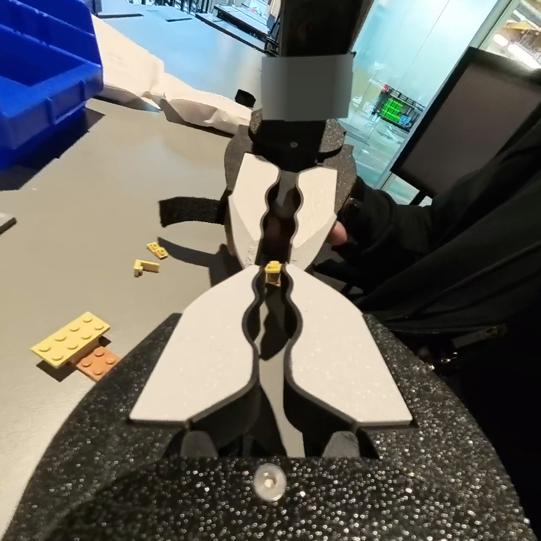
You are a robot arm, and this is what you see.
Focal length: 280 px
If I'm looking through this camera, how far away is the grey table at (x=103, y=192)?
268 mm from the camera.
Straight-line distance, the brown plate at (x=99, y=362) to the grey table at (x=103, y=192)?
~178 mm
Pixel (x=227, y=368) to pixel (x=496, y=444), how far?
Looks like 219 mm.
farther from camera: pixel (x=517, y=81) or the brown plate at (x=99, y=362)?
I think pixel (x=517, y=81).
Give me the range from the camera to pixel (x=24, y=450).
Maybe 119 mm.
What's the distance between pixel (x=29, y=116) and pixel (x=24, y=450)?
Around 243 mm, point to point.
